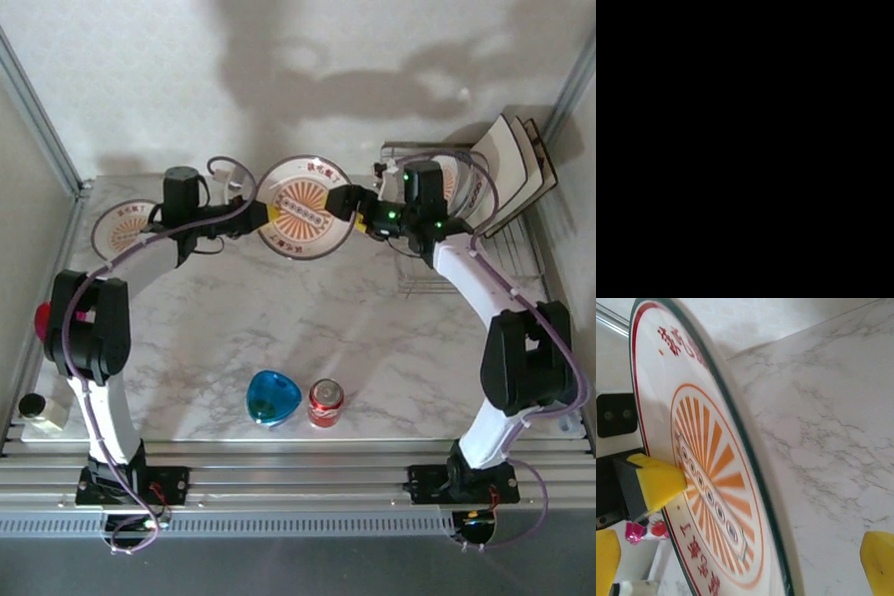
- How far does the plate at (708, 485) lie from the point of view of this shot? Reply in plain English.
- 14.3 cm.
- Let me check the distance from point (598, 419) to the plate at (708, 485). Reply in plain English.
- Straight line: 14.1 cm.
- Which lies at a shorter distance from the camera: point (685, 435) or point (855, 471)? Reply in plain English.
- Point (685, 435).
- How far would I have to move to get from point (685, 435) to point (636, 578) in a straight line? Reply in plain English.
- Estimated: 76.8 cm.
- How far would I have to move to get from point (837, 434) to point (855, 471) in a straight line? Reply in plain English.
- Looks like 6.3 cm.
- Give me the depth of point (678, 470). Reply in plain English.
- Estimated at 19.1 cm.
- What distance separates point (636, 578) from the camera? Reply in plain English.
- The camera is 73.2 cm from point (636, 578).
